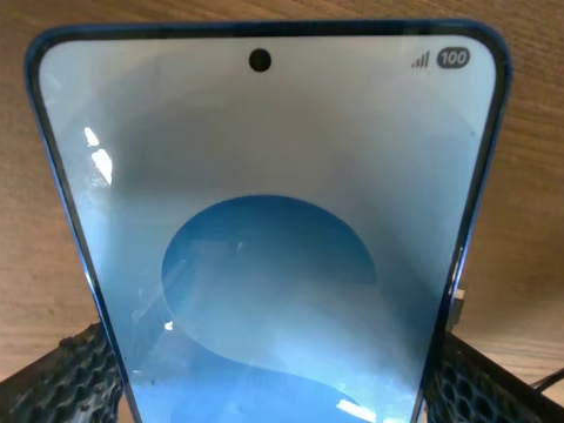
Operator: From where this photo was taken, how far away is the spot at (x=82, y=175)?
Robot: It's roughly 7 centimeters from the lens.
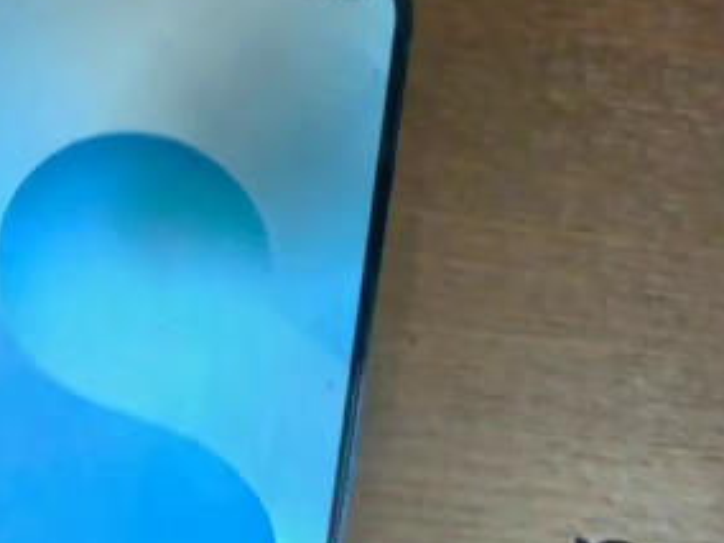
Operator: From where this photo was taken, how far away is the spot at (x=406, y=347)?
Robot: It's roughly 15 centimeters from the lens.
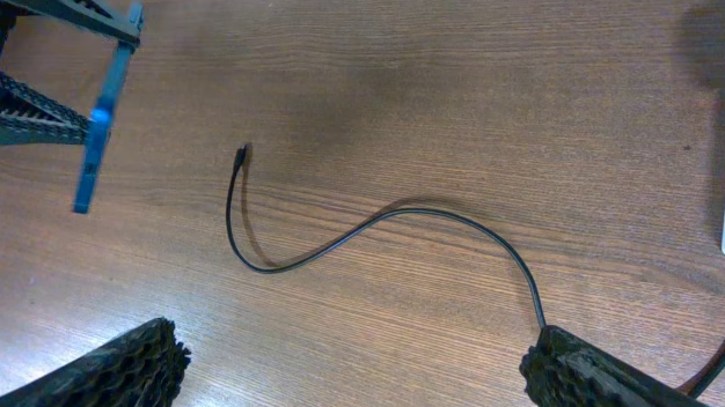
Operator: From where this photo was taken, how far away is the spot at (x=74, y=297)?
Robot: It's roughly 45 centimeters from the lens.
